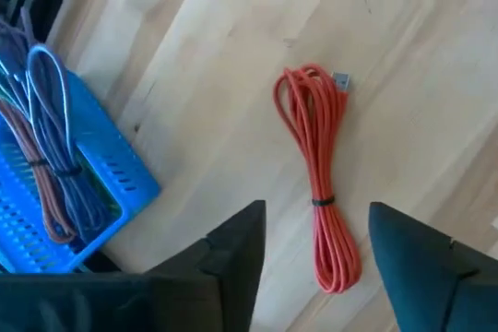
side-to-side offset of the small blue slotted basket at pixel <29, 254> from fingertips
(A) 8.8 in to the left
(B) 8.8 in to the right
(A) 8.8 in to the left

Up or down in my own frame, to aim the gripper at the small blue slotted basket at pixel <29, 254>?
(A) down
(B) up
(A) down

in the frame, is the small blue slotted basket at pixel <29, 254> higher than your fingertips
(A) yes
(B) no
(B) no

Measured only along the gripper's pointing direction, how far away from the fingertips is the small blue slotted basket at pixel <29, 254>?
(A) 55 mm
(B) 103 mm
(B) 103 mm

